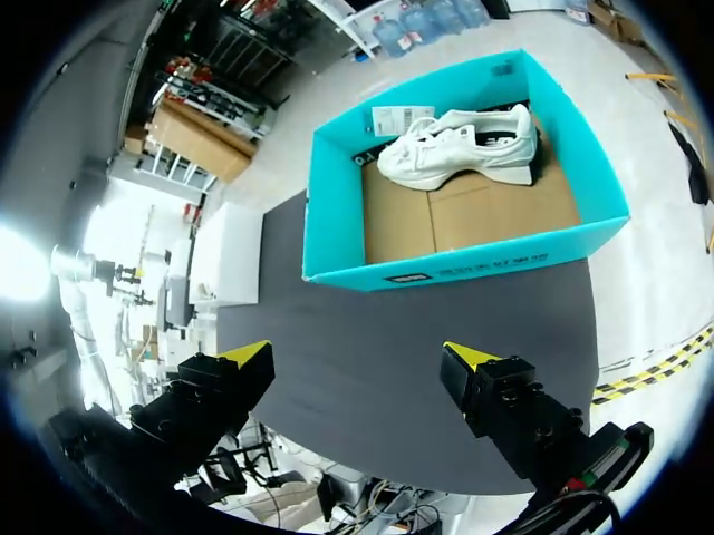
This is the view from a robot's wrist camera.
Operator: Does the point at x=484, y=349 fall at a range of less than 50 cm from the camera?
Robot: Yes
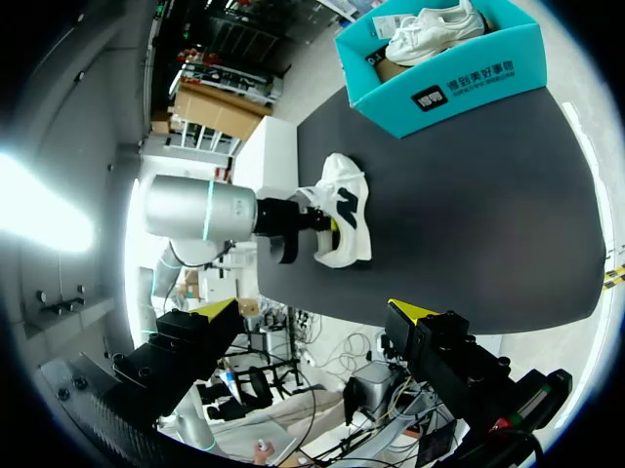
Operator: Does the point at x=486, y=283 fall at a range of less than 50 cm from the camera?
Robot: Yes
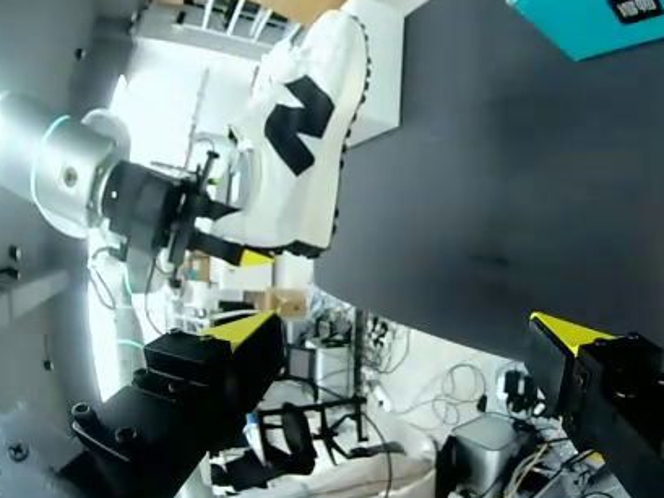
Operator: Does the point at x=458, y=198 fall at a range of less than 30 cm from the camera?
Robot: No
